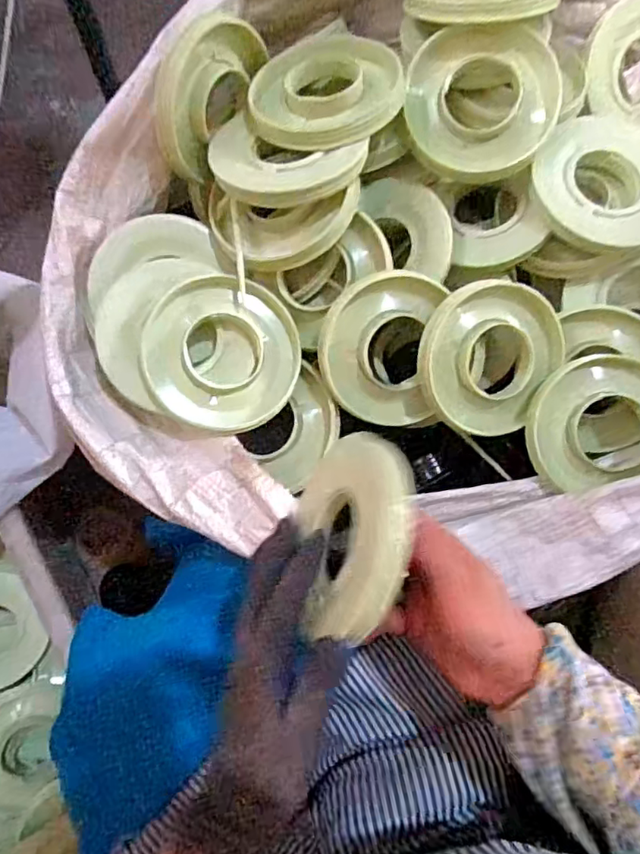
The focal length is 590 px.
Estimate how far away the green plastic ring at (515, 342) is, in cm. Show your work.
Opposite edges: (491, 280), (491, 437)
Physical size ≈ 13.8 cm
Size in pixels = 437 - 280 = 157 px
Distance from the camera = focal length · physical size / size in pixels = 590 · 13.8 / 157 = 51.9 cm
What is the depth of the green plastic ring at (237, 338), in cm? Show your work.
Opposite edges: (139, 355), (301, 355)
Physical size ≈ 13.6 cm
Size in pixels = 301 - 139 = 162 px
Distance from the camera = focal length · physical size / size in pixels = 590 · 13.6 / 162 = 49.5 cm
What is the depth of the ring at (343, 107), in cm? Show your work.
Opposite edges: (247, 95), (404, 95)
Physical size ≈ 13.4 cm
Size in pixels = 404 - 247 = 157 px
Distance from the camera = focal length · physical size / size in pixels = 590 · 13.4 / 157 = 50.4 cm
